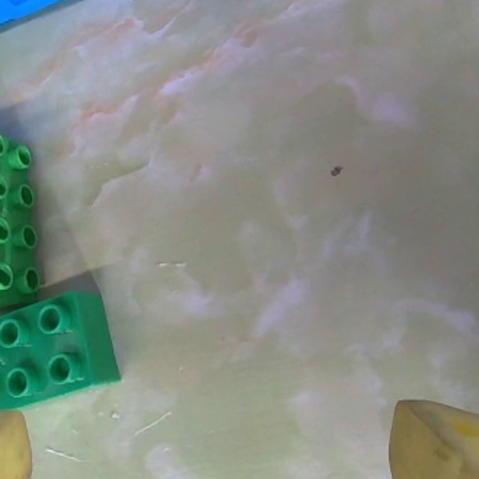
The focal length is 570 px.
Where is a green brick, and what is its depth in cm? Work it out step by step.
Position in the image: (47, 350)
Endpoints: (4, 316), (28, 403)
Span in pixels = sqrt((28 - 4)^2 + (403 - 316)^2) = 90 px
True span ≈ 2.9 cm
Depth = focal length * true span / span in pixels = 570 * 2.9 / 90 = 18.4 cm
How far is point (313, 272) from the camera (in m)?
0.180
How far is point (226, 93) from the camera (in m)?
0.203
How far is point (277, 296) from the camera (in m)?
0.183
